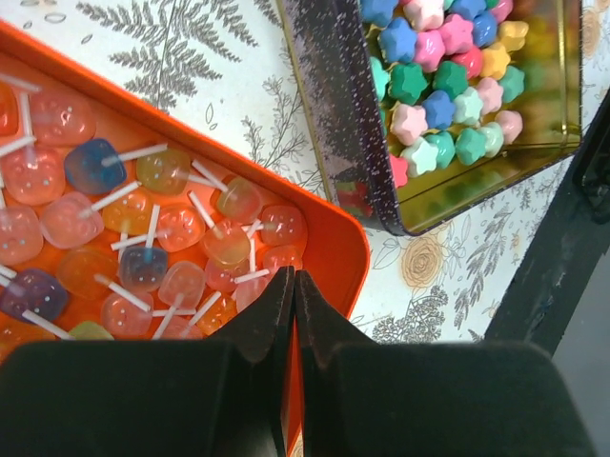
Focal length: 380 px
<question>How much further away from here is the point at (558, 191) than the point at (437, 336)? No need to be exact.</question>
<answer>Depth difference is 5 cm.</answer>
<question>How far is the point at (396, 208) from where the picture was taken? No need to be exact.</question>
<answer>That's 17 cm.</answer>
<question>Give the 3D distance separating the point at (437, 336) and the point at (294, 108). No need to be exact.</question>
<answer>My estimate is 20 cm.</answer>
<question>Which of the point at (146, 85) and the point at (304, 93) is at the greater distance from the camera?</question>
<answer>The point at (304, 93) sits farther back.</answer>
